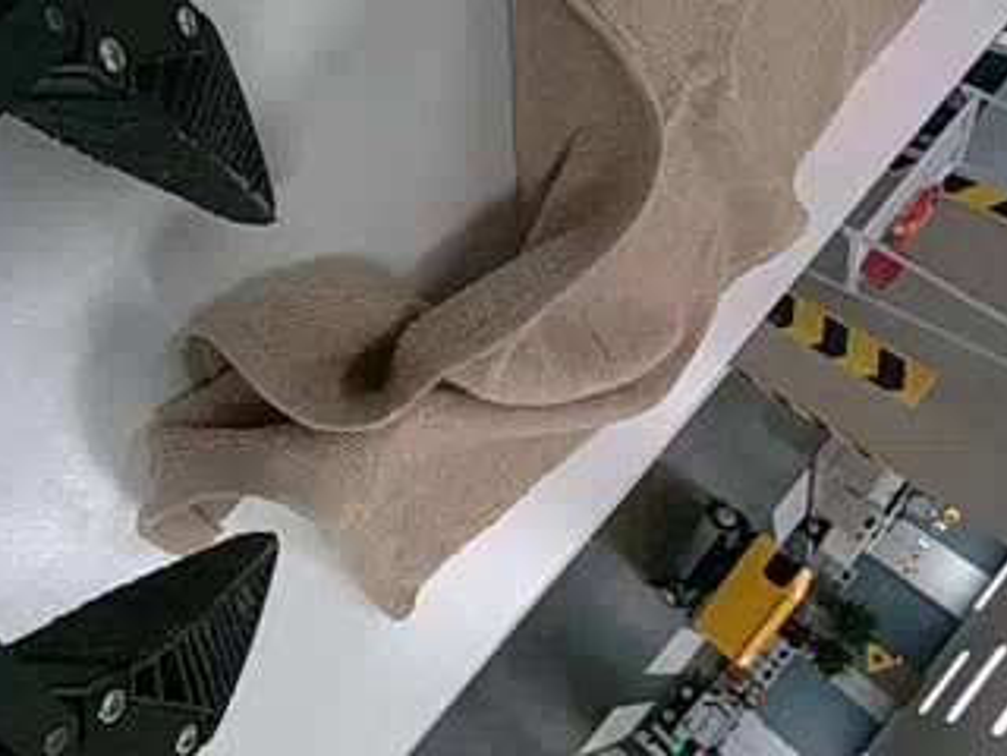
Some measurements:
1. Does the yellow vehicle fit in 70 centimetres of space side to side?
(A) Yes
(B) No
(A) Yes
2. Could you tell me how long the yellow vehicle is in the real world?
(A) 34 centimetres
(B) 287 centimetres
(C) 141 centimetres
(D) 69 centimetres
(D) 69 centimetres
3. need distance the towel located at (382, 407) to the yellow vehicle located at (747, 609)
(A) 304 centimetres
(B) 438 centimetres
(B) 438 centimetres
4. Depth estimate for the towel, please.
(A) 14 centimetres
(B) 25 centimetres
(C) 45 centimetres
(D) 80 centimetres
(B) 25 centimetres
